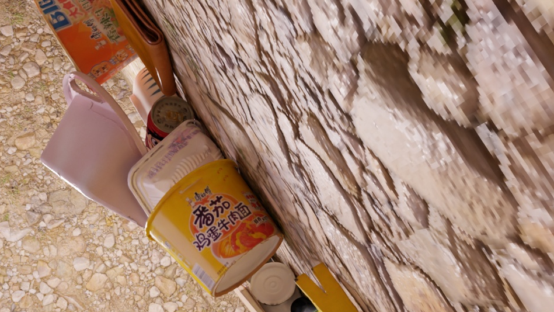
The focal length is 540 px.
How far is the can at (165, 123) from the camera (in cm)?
78.1
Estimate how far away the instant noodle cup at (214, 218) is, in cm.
62.6
